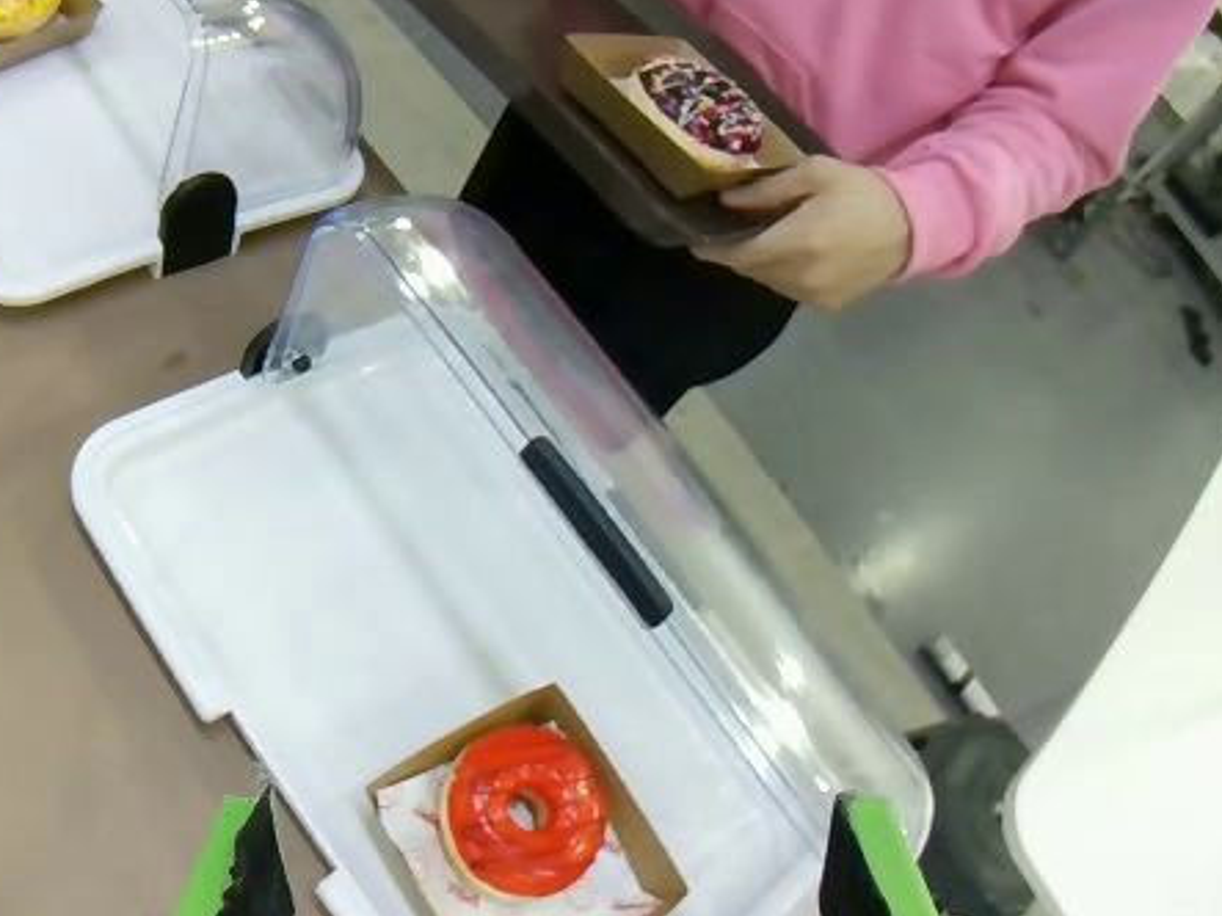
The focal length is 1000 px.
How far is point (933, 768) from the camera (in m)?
1.379
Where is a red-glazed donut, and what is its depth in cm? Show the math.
Position in the image: (528, 768)
Endpoints: (524, 727), (524, 895)
Size in the image = 895 - 727 = 168 px
Real size ≈ 9.1 cm
Depth = focal length × real size / size in the image = 1000 × 9.1 / 168 = 54.2 cm
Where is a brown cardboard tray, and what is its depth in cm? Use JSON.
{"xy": [542, 707], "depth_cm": 55.3}
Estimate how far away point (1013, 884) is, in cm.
128.1
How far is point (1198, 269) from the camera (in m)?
3.969
